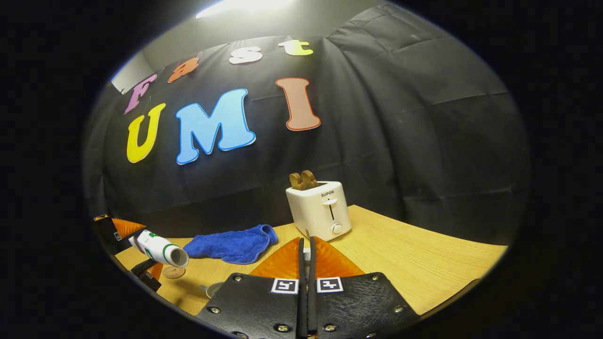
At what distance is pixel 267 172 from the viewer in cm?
55.6

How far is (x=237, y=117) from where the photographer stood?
0.532 metres

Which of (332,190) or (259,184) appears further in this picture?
(259,184)

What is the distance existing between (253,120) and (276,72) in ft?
1.150

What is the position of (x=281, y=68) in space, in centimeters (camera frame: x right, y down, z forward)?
(-11.2, -63.0, 60.7)

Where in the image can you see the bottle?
(160, 248)

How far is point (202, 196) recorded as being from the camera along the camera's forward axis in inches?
19.34

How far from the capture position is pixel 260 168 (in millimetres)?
550

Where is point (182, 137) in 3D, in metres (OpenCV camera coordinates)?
(-0.500, -0.169, 0.467)

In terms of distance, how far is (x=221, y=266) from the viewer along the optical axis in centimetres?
27.6

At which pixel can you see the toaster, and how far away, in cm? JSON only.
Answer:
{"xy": [320, 209], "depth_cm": 33.3}

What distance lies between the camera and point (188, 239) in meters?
0.461

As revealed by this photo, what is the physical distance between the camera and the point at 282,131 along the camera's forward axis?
0.581 meters

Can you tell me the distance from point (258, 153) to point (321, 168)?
262mm

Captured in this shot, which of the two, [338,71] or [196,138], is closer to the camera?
[196,138]

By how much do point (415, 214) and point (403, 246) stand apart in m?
0.293

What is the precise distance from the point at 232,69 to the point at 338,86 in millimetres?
565

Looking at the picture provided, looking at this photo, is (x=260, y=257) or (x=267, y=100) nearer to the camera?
(x=260, y=257)

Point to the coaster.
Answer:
(173,272)

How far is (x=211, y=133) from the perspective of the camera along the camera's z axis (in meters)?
0.502
